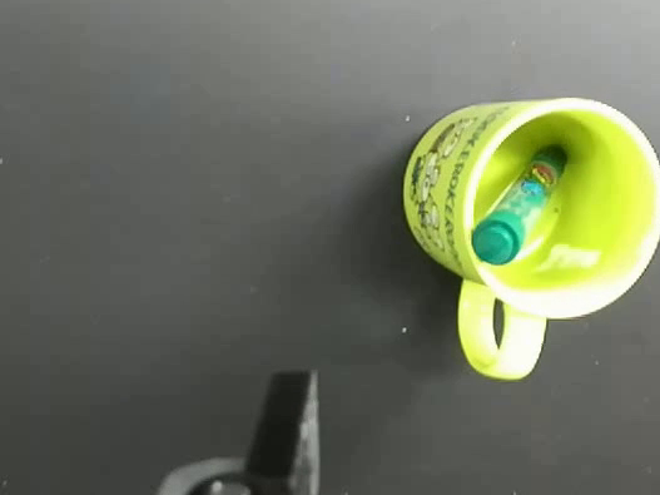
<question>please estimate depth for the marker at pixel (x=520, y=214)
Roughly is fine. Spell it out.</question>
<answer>Three hundred forty-eight millimetres.</answer>
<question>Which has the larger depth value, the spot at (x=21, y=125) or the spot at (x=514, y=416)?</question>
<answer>The spot at (x=514, y=416).</answer>
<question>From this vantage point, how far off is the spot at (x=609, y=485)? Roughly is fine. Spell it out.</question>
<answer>Four hundred eighty-eight millimetres.</answer>
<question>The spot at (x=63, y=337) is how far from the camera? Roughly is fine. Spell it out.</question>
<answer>Four hundred twenty millimetres.</answer>
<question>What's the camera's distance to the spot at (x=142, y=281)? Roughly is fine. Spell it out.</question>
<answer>Four hundred twenty-four millimetres.</answer>
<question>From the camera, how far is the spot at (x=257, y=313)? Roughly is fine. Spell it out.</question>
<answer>Four hundred thirty-six millimetres.</answer>
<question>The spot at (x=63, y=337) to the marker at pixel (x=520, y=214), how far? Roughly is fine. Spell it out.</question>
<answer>Two hundred twelve millimetres.</answer>
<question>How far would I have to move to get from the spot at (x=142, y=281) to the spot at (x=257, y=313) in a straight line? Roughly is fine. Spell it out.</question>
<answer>Fifty-five millimetres.</answer>
